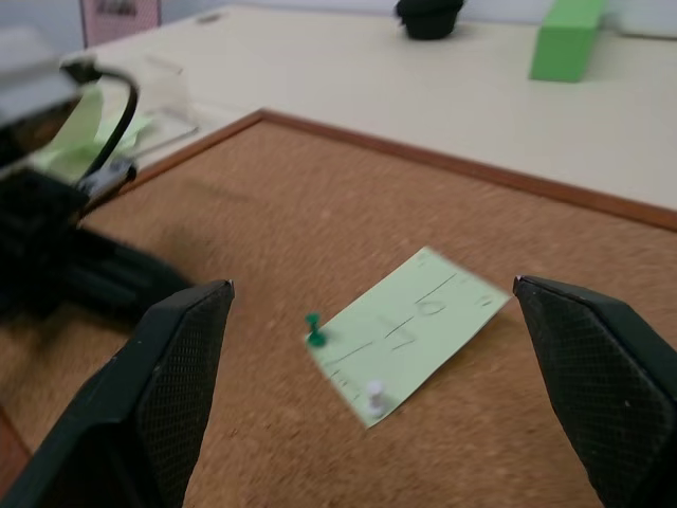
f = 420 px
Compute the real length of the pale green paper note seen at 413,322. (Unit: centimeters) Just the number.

8

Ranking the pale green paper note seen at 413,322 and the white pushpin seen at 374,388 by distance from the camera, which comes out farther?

pale green paper note

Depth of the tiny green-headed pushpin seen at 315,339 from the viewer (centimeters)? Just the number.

18

